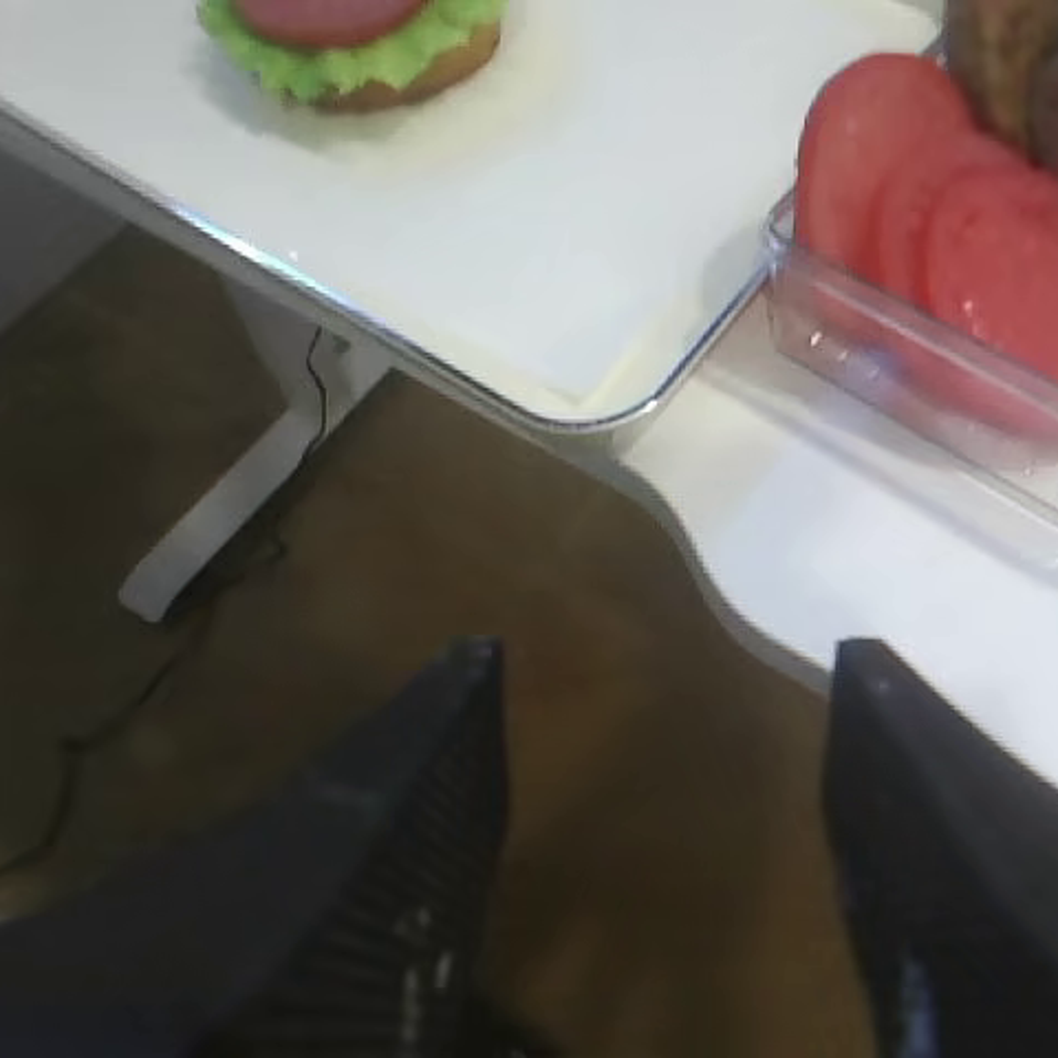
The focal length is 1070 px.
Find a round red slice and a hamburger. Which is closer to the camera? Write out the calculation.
Round red slice: pixel (1028, 270), depth: about 30.1 cm
Hamburger: pixel (355, 56), depth: about 36.3 cm
Depths: 30.1 < 36.3
Answer: round red slice
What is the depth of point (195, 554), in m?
1.152
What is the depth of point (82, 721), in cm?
107.8
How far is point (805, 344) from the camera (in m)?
0.319
